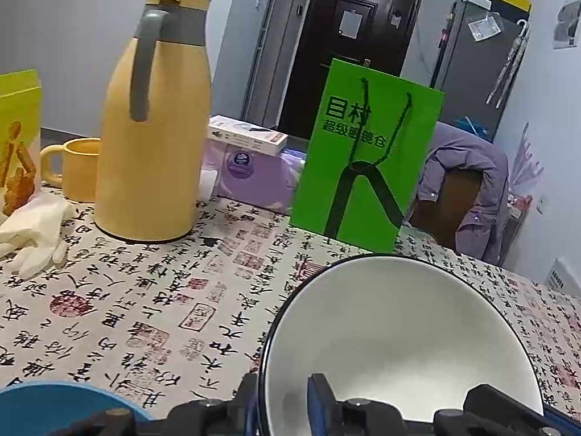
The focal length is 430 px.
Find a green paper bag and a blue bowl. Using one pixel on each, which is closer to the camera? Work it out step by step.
Green paper bag: pixel (365, 156), depth ≈ 62.3 cm
Blue bowl: pixel (21, 423), depth ≈ 21.4 cm
Depths: 21.4 < 62.3
Answer: blue bowl
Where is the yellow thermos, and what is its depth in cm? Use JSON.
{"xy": [155, 127], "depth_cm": 45.9}
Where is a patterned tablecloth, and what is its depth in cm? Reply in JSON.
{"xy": [152, 298], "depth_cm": 44.1}
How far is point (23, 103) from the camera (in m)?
0.436
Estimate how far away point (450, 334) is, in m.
0.175
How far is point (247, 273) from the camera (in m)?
0.532
